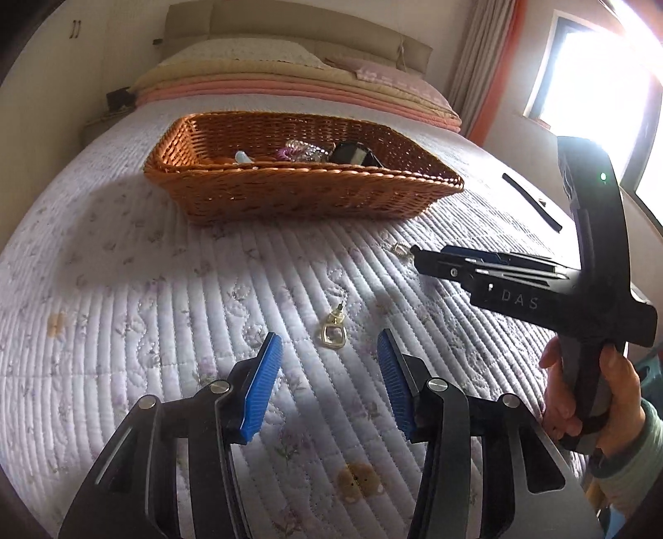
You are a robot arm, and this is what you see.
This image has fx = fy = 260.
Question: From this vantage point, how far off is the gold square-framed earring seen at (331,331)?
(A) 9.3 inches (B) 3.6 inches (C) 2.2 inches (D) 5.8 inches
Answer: (D)

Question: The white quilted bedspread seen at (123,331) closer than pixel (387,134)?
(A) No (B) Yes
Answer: (B)

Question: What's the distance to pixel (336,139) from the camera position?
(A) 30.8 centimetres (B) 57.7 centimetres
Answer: (A)

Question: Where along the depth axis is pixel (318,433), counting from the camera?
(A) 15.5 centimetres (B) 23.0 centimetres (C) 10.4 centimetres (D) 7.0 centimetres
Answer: (C)

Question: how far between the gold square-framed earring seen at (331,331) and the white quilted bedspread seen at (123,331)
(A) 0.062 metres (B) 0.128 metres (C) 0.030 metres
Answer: (B)

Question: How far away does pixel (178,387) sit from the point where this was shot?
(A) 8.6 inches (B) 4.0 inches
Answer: (B)

